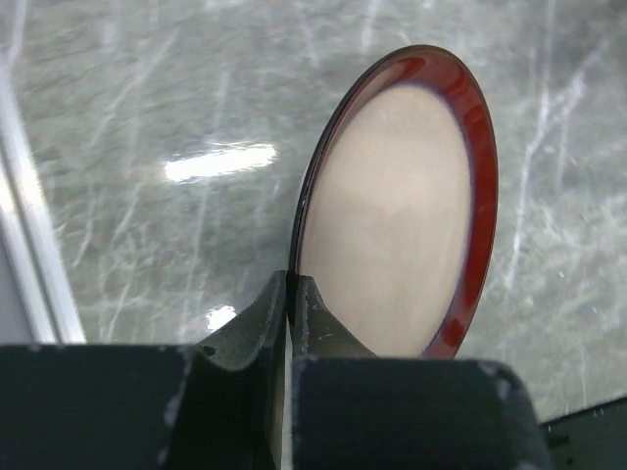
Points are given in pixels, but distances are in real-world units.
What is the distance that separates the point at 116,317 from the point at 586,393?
0.374m

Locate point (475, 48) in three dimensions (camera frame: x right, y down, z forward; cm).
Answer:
(11.9, -13.8, 27.8)

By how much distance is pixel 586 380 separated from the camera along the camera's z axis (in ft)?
1.036

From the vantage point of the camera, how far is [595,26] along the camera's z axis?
290 mm

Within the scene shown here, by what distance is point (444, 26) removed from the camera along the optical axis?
0.895ft

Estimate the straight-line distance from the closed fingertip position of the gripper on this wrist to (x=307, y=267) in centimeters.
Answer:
2.1

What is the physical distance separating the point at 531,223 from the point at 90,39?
336 mm

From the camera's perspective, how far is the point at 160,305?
0.852 ft

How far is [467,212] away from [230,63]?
0.190m

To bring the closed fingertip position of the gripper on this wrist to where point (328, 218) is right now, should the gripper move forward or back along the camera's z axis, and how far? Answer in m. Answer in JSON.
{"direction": "forward", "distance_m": 0.027}

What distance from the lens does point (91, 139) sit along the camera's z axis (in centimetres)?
24.5

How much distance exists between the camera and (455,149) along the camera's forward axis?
9.38 inches

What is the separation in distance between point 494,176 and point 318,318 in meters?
0.215

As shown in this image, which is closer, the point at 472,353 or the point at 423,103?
the point at 423,103

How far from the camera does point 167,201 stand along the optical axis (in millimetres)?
255

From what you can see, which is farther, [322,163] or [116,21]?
[116,21]

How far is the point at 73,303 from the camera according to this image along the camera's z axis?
0.251m

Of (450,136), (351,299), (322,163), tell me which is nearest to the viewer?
(322,163)

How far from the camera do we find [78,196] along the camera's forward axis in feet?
0.809

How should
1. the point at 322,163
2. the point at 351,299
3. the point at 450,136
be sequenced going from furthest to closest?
the point at 450,136 → the point at 351,299 → the point at 322,163

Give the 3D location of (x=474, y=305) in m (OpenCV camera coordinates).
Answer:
(0.115, 0.048, 0.270)

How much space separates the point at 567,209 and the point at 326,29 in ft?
0.753

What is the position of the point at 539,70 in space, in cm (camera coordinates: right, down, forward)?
(17.2, -12.6, 28.7)

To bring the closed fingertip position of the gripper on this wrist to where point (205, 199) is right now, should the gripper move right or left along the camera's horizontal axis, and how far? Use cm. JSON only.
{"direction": "left", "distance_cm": 6.6}

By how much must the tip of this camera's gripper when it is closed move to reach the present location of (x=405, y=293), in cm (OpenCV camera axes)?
(6.2, 1.6, 8.1)

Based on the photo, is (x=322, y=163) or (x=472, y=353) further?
(x=472, y=353)

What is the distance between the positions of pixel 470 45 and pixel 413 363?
1.004 feet
